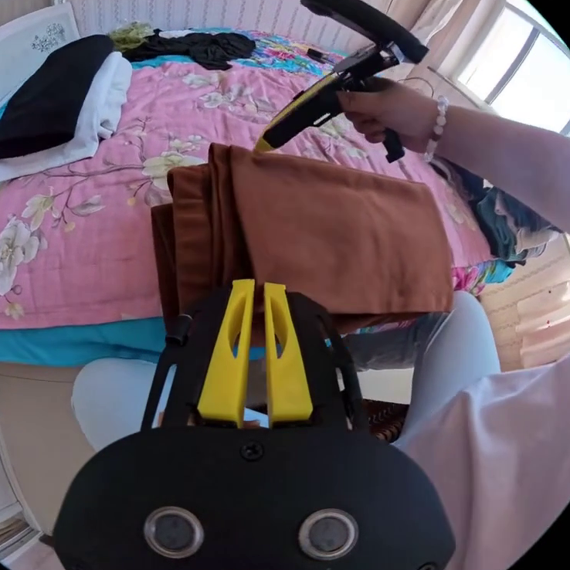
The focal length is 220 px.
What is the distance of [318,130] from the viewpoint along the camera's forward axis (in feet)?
1.575

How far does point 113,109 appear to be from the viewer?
269 millimetres

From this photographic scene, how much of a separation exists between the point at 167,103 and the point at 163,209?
1.237 ft

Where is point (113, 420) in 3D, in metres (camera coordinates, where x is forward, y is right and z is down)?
(0.193, -0.220, 0.183)

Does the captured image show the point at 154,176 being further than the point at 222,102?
No

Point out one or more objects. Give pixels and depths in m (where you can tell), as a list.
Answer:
- brown long pants (343, 226)
- loose black garment (196, 47)
- pink flowered quilt (80, 249): 0.215 m

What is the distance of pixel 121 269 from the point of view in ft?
0.771

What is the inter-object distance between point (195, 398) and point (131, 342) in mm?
261

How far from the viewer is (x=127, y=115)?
0.313 meters

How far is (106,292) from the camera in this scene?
0.731 feet

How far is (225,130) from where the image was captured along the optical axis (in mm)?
381

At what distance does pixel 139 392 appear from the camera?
0.749 ft

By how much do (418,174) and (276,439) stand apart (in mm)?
762

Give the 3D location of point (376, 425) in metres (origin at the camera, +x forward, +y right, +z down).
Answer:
(0.369, 0.192, 0.283)

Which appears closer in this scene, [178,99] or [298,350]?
[298,350]

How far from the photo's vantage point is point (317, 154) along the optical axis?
0.434 meters

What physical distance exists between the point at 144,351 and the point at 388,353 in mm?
685

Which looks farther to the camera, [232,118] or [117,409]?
[232,118]
